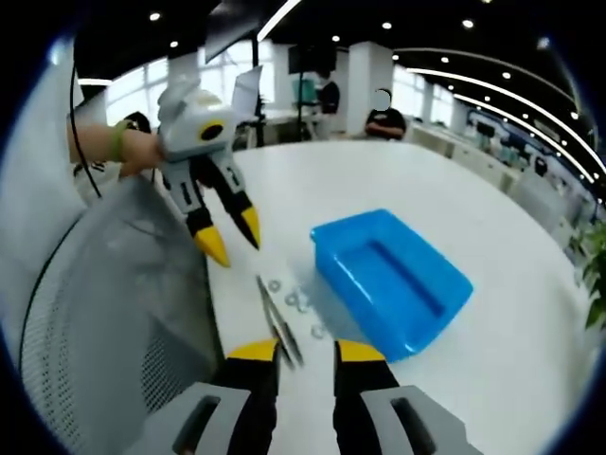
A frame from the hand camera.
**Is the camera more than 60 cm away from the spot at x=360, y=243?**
no

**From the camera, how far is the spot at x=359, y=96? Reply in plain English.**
Looks like 283.4 cm.

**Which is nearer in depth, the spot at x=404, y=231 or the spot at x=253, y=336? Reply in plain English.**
Closer: the spot at x=253, y=336

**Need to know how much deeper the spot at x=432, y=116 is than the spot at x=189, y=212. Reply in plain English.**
358.5 cm behind.

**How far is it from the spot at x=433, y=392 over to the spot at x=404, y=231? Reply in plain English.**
It's about 19.3 cm.

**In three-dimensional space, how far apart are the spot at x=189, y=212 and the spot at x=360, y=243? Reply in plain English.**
That's roughly 21.5 cm.

